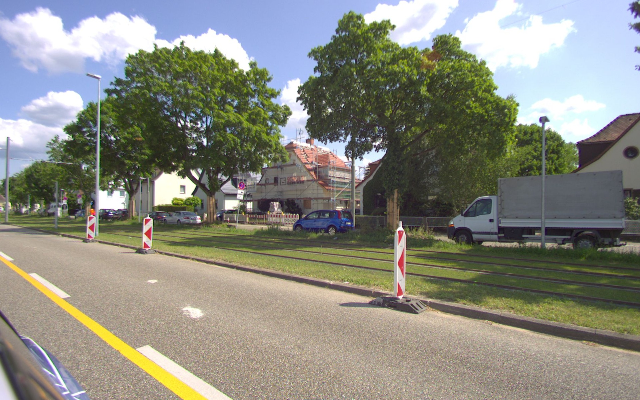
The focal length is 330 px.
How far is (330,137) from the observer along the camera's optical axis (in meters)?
19.5

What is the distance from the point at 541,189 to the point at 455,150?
345 centimetres

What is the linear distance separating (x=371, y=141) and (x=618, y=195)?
12689 mm

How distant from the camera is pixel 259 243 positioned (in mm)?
15656

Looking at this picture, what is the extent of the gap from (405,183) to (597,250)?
7.89 metres

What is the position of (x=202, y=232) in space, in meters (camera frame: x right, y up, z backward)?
(-7.93, -2.29, -23.34)

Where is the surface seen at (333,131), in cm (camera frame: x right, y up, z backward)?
(93, 327, -1657)

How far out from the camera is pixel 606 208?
11099mm

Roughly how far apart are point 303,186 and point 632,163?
27304mm

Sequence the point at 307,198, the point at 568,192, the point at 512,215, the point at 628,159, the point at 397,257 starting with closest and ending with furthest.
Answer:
the point at 397,257, the point at 568,192, the point at 512,215, the point at 628,159, the point at 307,198

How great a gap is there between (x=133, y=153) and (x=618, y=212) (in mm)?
40321

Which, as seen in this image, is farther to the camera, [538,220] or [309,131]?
[309,131]

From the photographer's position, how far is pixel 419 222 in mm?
24163

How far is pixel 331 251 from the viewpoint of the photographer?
1245 cm

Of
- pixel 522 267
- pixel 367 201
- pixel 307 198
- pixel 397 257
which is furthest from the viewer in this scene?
pixel 307 198

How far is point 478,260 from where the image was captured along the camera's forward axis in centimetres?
1010

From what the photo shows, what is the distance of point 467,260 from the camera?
981 centimetres

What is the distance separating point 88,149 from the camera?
34150 mm

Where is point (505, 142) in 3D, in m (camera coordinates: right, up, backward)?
(8.03, 2.30, -14.03)

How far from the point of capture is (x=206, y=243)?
50.5ft

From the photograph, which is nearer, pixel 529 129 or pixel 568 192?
pixel 568 192

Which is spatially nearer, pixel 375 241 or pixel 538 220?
pixel 538 220

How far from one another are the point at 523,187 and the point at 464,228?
275cm
